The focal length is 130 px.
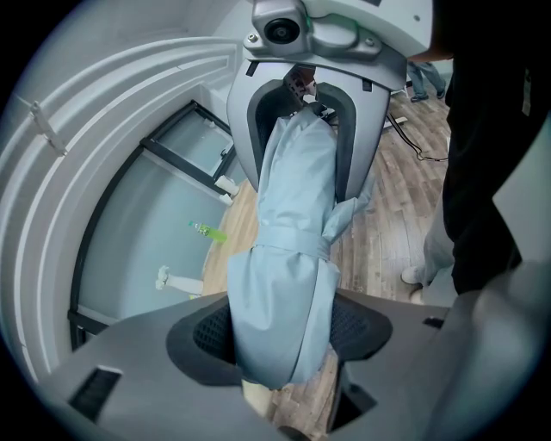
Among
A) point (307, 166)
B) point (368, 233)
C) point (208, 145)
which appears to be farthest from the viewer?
point (208, 145)

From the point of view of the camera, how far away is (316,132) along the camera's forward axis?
0.272 feet

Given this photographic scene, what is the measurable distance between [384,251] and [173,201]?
5.954 ft

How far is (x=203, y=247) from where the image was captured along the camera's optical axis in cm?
120.6

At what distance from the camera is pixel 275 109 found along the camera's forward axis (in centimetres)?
9.0

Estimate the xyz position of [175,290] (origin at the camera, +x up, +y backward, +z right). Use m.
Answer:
(-0.633, -0.923, -0.938)

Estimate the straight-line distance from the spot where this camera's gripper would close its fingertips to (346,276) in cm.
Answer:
93.4

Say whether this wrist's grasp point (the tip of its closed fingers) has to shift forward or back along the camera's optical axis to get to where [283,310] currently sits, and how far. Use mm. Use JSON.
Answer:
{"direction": "back", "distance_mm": 37}

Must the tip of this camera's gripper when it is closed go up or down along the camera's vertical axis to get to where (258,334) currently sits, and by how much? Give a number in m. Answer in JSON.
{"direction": "down", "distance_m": 0.022}

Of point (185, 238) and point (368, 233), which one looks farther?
point (185, 238)

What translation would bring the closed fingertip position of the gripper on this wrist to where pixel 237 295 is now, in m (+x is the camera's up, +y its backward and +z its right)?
(0.002, 0.029, -0.036)

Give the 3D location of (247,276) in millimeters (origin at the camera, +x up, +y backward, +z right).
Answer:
(-39, -85, -21)

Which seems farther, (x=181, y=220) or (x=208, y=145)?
(x=208, y=145)

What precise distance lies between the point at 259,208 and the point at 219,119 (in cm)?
206.3

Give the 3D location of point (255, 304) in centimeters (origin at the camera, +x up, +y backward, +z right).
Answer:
(-5.4, -7.6, -1.4)

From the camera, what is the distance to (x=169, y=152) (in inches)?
38.23

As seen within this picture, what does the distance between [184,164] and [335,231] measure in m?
1.52

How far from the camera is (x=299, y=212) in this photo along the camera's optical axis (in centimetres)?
9.4

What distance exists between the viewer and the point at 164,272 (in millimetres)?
590

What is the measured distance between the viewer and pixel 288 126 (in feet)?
0.28

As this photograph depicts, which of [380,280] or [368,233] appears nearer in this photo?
[380,280]

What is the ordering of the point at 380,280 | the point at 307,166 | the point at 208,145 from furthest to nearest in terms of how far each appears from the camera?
the point at 208,145
the point at 380,280
the point at 307,166

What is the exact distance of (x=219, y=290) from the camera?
0.57 m

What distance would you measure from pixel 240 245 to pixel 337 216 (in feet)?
1.87

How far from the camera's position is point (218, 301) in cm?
7.7

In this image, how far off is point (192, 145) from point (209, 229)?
1.23 metres

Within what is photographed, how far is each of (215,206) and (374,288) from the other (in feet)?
5.31
